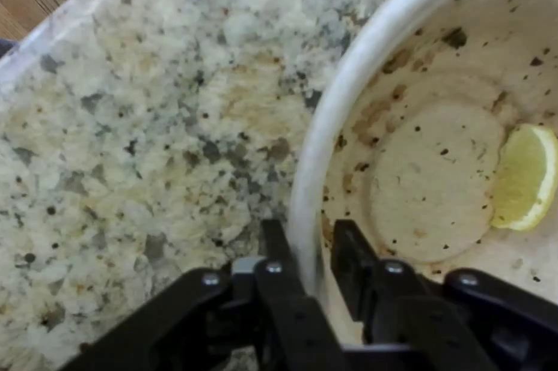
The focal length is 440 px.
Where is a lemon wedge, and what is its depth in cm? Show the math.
Position in the image: (528, 178)
Opposite edges: (515, 231), (538, 125)
Size in the image = sqrt((538 - 515)**2 + (231 - 125)**2) = 108 px
True size ~ 4.7 cm
Distance = focal length * true size / size in the image = 440 * 4.7 / 108 = 19.1 cm
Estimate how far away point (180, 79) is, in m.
0.180
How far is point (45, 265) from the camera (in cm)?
18.5
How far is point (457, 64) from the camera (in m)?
0.182
